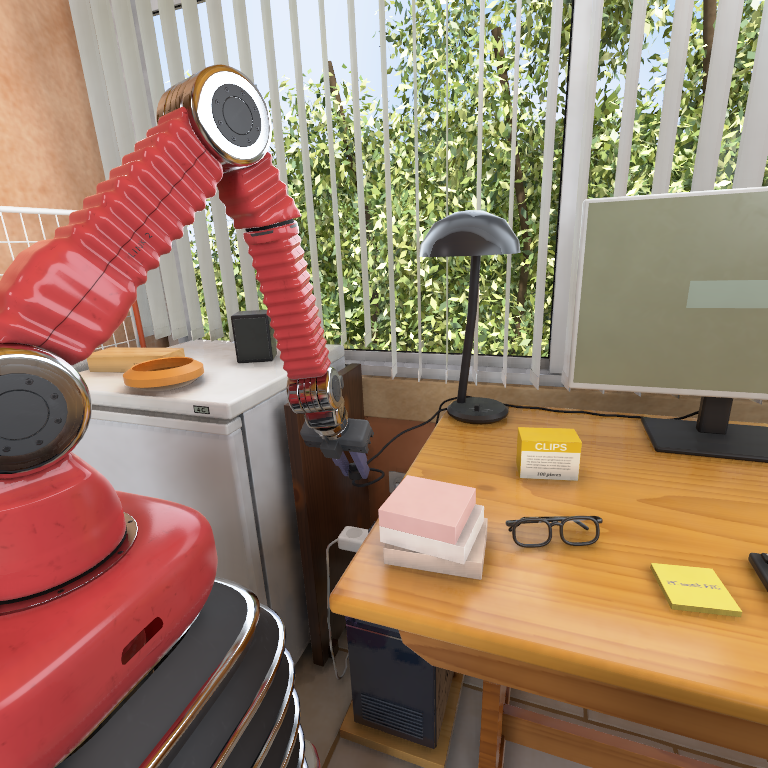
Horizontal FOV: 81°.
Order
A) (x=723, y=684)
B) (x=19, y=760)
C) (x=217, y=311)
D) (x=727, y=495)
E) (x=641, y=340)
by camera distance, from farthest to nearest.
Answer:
1. (x=217, y=311)
2. (x=641, y=340)
3. (x=727, y=495)
4. (x=723, y=684)
5. (x=19, y=760)

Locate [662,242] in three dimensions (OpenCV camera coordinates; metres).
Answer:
(0.516, -0.262, 0.830)

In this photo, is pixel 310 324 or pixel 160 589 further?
pixel 310 324

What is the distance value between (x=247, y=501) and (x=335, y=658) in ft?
2.109

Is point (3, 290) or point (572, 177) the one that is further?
point (572, 177)

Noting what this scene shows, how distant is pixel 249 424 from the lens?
0.999 m

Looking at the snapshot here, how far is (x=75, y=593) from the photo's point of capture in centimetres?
44.2

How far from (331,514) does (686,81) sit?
143.74 inches

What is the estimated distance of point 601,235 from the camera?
2.821ft

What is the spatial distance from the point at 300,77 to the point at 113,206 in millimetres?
981

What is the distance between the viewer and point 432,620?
20.24 inches

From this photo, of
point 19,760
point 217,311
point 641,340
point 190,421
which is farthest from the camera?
point 217,311

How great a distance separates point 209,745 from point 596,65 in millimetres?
1332

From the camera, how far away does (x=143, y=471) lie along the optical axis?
1.066 metres

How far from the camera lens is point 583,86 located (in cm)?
107.9

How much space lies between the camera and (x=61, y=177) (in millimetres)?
1361

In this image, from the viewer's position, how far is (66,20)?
1.346m

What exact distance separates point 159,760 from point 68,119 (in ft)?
5.485

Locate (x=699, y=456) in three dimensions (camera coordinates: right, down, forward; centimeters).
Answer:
(60.5, 13.9, 85.9)

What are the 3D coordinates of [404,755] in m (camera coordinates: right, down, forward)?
(0.048, 0.863, 1.041)

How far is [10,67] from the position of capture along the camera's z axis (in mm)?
1217

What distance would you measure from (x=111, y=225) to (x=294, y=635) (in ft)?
3.856

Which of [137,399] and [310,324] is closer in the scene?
[310,324]
